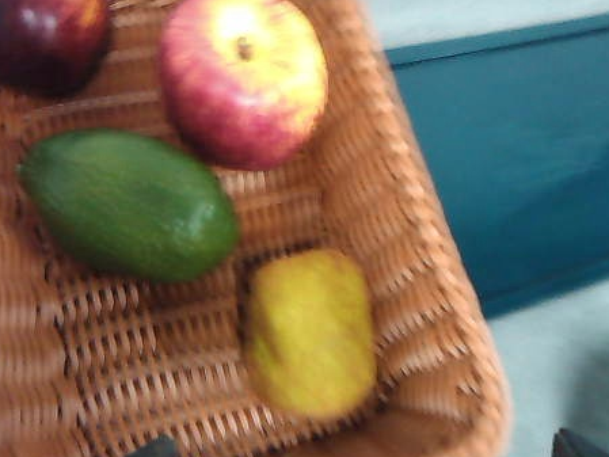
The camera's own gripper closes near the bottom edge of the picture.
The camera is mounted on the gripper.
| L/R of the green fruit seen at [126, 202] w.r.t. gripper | left |
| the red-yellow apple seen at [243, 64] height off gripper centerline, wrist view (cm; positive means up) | 7.3 |
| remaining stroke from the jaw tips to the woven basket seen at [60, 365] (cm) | 12.2 |
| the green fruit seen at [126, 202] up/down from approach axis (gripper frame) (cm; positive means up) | 2.4 |
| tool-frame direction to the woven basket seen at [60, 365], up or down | down |
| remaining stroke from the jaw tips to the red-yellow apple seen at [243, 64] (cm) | 15.9 |
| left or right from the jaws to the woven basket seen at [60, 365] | left |
